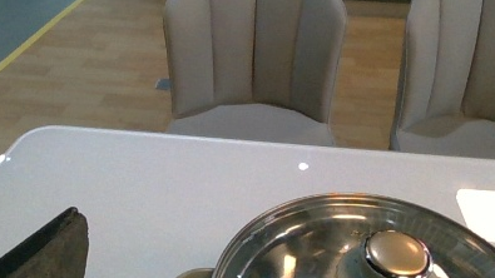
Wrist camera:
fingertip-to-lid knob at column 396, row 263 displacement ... Right: 3.3 inches, down: 6.2 inches and forward: 5.7 inches.
